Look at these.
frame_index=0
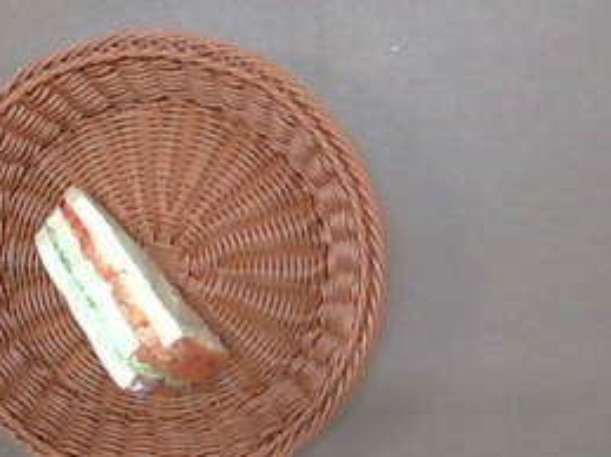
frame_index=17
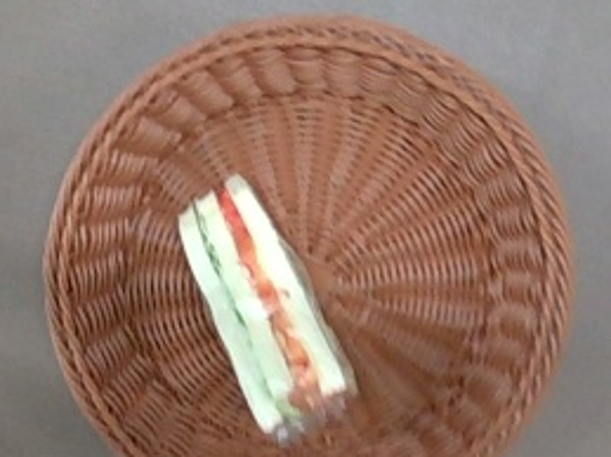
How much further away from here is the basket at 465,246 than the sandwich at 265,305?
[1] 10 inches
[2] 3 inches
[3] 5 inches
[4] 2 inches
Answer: [2]
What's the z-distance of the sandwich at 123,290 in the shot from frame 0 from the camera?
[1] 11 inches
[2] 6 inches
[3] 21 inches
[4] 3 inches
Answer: [3]
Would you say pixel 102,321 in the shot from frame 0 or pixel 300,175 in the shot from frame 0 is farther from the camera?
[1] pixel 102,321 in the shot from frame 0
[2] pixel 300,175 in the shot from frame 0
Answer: [2]
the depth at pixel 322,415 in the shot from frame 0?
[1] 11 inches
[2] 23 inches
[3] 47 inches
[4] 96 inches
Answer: [2]
